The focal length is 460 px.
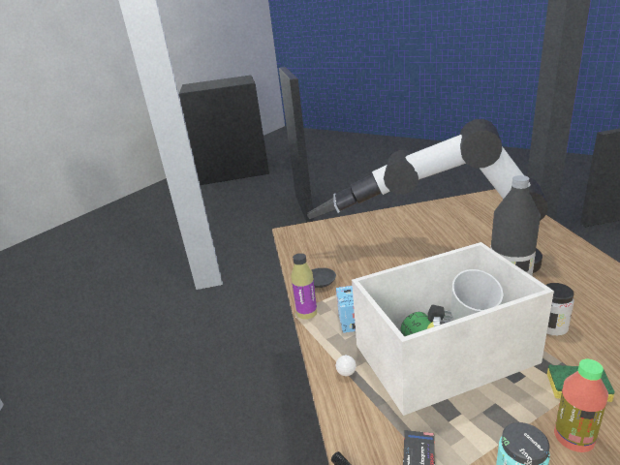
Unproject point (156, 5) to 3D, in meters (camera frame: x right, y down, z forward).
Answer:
(-0.586, -0.867, 1.765)

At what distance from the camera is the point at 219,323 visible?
6.874 ft

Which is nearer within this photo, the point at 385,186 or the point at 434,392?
the point at 434,392

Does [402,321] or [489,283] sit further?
[402,321]

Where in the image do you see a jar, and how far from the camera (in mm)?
(560,309), 917 mm

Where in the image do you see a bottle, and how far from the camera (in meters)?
(581, 408), 0.686 meters

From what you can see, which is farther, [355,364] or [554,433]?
[355,364]

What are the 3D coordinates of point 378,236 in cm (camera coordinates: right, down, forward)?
(20.7, 1.3, 140.1)

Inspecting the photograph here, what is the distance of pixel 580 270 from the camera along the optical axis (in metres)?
1.143

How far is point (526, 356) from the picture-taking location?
2.852 ft

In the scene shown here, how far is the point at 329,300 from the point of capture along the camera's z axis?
3.747 feet

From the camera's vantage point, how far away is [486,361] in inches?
32.89

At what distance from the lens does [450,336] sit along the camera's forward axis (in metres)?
0.775

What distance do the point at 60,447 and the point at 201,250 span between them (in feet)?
3.243

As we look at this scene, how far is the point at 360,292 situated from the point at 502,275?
29.5cm

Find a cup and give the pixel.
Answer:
(474, 293)

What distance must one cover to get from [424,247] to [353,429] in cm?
64.5

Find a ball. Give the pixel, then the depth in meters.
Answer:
(345, 365), 0.896 meters

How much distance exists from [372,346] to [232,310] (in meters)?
1.376

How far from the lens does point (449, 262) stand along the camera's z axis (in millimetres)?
965

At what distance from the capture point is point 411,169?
45.62 inches
